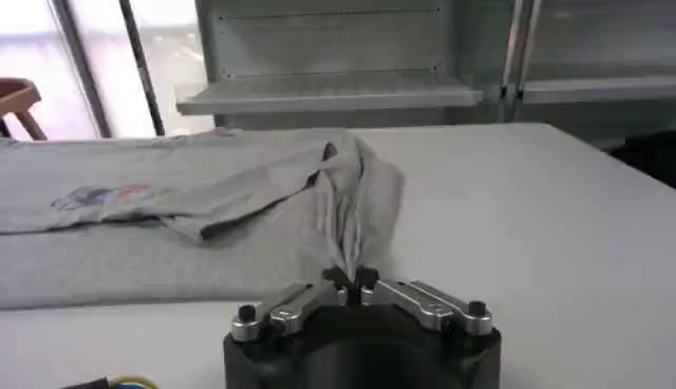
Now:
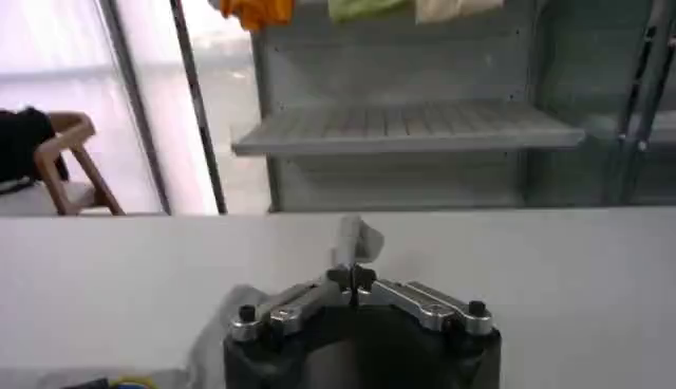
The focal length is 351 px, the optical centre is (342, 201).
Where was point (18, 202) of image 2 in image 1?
out of view
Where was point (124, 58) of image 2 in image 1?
[68, 23]
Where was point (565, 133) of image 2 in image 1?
[468, 94]
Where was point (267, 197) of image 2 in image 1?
hidden
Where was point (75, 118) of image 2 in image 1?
[18, 84]
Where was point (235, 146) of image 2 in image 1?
[179, 104]
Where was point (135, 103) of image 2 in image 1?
[83, 70]
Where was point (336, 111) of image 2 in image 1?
[278, 77]
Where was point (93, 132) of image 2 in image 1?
[38, 98]
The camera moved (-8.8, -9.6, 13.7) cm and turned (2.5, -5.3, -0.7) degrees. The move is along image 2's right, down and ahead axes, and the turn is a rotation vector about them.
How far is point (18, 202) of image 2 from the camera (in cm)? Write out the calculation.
Match in image 1: out of view, so can't triangulate
Estimated depth: about 140.8 cm
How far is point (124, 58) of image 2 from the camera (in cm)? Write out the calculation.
Match in image 1: (68, 23)
Lens distortion: small
With the camera's turn undone = (68, 23) rotated by (-2.5, 5.3, 0.7) degrees = (123, 49)
Shift in y = 49 - 58 = -9 px, too small to triangulate
Estimated depth: about 151.6 cm
